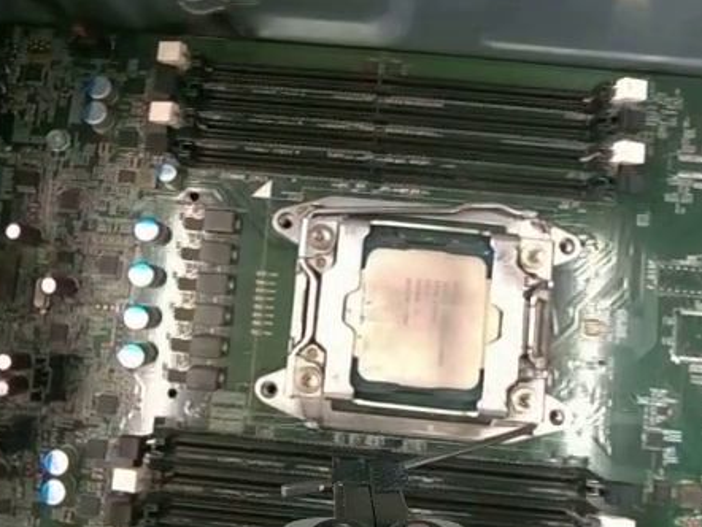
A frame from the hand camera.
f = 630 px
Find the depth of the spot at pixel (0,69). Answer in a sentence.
The spot at pixel (0,69) is at a depth of 0.216 m.
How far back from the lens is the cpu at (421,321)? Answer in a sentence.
The depth of the cpu at (421,321) is 0.205 m.
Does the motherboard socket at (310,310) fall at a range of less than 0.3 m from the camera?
Yes.
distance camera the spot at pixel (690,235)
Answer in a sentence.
In camera coordinates, the spot at pixel (690,235) has a depth of 0.216 m.
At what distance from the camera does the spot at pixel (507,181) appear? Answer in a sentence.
From where the picture was taken, the spot at pixel (507,181) is about 0.214 m away.
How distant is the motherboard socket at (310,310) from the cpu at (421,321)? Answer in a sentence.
The distance separating the cpu at (421,321) and the motherboard socket at (310,310) is roughly 0.036 m.
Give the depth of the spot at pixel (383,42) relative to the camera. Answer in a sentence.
Seen from the camera, the spot at pixel (383,42) lies at a depth of 0.219 m.
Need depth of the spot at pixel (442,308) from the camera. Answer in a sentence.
The spot at pixel (442,308) is at a depth of 0.205 m.
